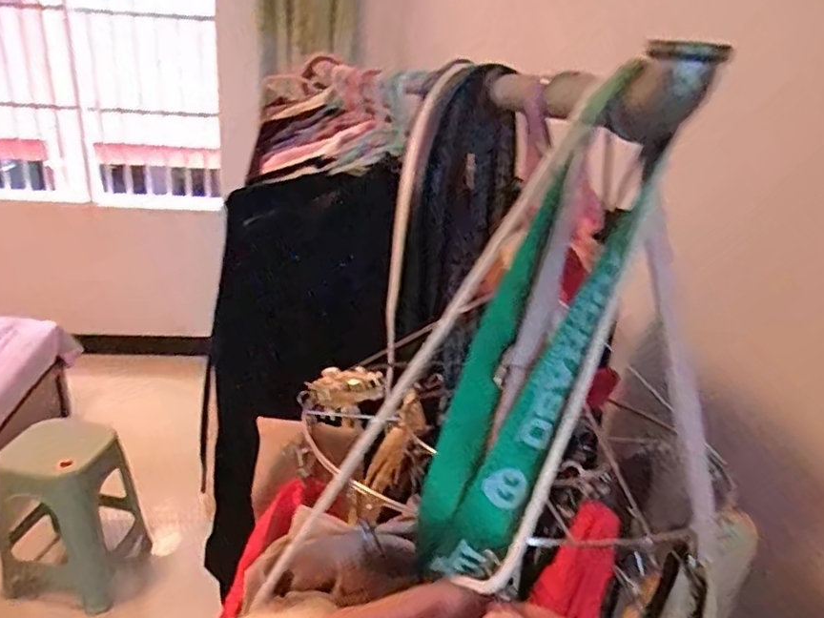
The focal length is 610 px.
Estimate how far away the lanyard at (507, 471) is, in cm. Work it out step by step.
Edges: (642, 63), (435, 574)
Real size: about 28.1 cm
Size in the image = sqrt((642 - 435)^2 + (574 - 63)^2) = 551 px
Depth = focal length * real size / size in the image = 610 * 28.1 / 551 = 31.1 cm
